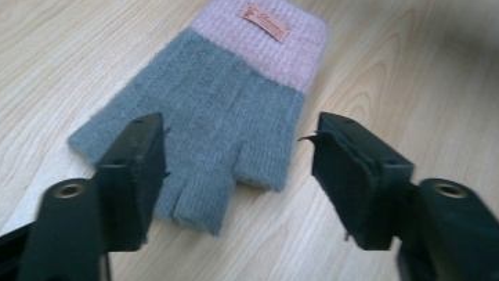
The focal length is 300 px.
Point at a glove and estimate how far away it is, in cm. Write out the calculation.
Position in the image: (224, 82)
Edges: (163, 50), (285, 177)
Size in pixels = √((285 - 163)² + (177 - 50)²) = 176 px
Physical size ≈ 11.4 cm
Distance from the camera = focal length · physical size / size in pixels = 300 · 11.4 / 176 = 19.4 cm
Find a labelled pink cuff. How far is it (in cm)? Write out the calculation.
Position in the image: (281, 54)
Edges: (210, 2), (319, 62)
Size in pixels = √((319 - 210)² + (62 - 2)²) = 124 px
Physical size ≈ 8.1 cm
Distance from the camera = focal length · physical size / size in pixels = 300 · 8.1 / 124 = 19.6 cm
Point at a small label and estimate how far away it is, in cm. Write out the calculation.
Position in the image: (253, 13)
Edges: (243, 7), (287, 35)
Size in pixels = √((287 - 243)² + (35 - 7)²) = 52 px
Physical size ≈ 3.3 cm
Distance from the camera = focal length · physical size / size in pixels = 300 · 3.3 / 52 = 19.0 cm
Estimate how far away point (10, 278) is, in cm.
6.3
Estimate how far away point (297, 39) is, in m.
0.19
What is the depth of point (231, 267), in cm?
16.2
